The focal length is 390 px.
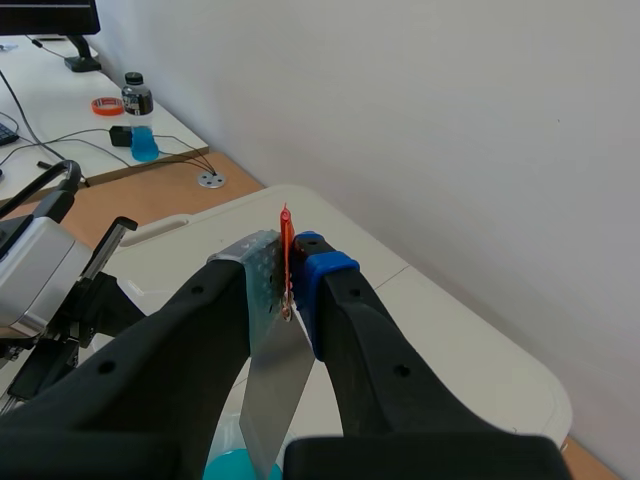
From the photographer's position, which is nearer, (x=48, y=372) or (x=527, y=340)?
(x=48, y=372)

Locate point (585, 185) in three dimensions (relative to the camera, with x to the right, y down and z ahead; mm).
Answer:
(341, -69, 509)

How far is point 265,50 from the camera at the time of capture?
850 mm

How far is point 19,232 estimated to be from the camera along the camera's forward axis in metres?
0.150

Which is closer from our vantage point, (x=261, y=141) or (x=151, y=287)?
(x=151, y=287)

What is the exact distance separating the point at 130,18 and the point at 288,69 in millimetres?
770

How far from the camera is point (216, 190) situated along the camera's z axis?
1.014m

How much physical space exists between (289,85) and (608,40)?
57.4 centimetres

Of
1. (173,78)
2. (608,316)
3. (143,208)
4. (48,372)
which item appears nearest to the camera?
(48,372)

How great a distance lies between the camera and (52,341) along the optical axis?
20.6cm

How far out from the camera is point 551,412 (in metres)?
0.448

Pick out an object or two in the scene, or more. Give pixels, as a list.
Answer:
- plate (275, 380)

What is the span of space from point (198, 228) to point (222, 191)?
45.6 cm

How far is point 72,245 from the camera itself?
160 millimetres

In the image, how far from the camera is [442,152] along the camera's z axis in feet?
2.104

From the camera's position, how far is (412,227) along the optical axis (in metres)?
0.747

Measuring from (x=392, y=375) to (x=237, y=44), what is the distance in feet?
3.265

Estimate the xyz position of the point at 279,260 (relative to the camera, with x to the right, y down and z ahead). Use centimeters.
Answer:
(-1.5, 0.7, 12.5)
